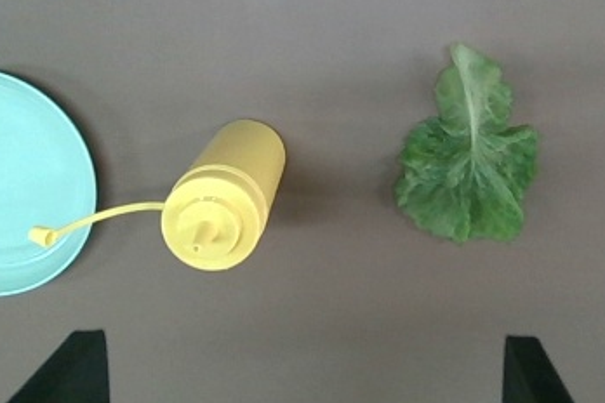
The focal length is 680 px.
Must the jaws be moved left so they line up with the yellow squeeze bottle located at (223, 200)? Yes.
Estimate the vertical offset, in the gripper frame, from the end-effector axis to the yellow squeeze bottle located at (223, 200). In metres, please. down: 0.026
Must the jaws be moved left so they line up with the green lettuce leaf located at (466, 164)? No.
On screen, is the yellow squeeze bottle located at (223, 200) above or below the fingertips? Above.
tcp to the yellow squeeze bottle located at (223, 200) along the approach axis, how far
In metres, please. 0.242
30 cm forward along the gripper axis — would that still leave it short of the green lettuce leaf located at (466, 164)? Yes.
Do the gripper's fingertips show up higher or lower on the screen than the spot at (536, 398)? Higher.
